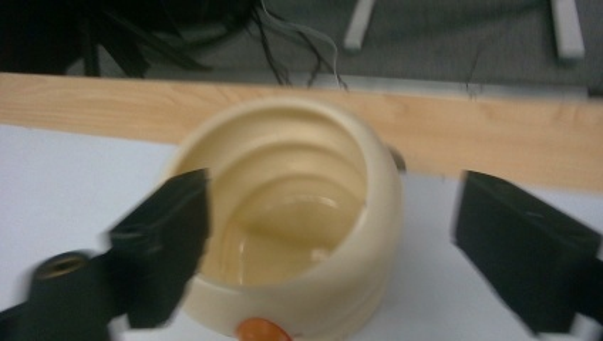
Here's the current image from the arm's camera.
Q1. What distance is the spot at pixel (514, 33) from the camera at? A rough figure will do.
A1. Its depth is about 118 centimetres.

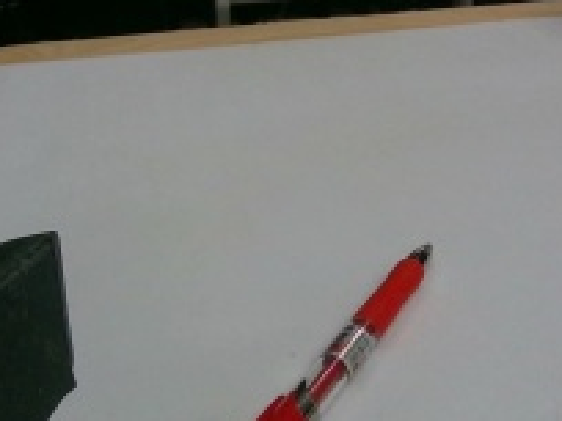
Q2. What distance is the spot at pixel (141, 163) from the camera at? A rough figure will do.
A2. Its depth is about 30 centimetres.

